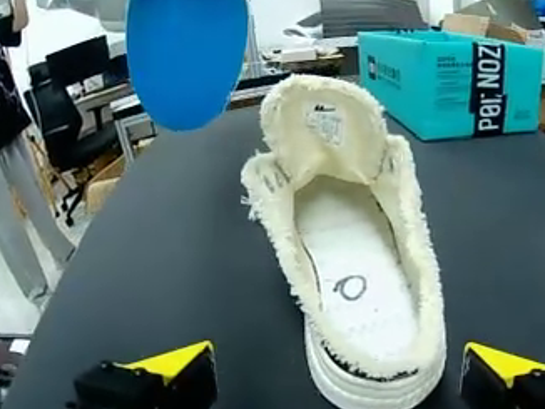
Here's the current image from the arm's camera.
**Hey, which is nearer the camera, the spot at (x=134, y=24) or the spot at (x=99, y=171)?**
The spot at (x=134, y=24).

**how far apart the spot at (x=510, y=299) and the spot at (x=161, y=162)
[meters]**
Somewhere around 0.52 m.

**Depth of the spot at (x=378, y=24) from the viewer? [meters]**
Its depth is about 2.81 m.

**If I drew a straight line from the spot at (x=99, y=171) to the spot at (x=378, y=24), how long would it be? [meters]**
It comes to 2.65 m.

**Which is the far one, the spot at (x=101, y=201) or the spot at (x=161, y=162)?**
The spot at (x=101, y=201) is more distant.

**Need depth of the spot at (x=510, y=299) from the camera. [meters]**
Close to 0.20 m.

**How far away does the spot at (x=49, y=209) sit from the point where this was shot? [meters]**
Maybe 1.62 m.

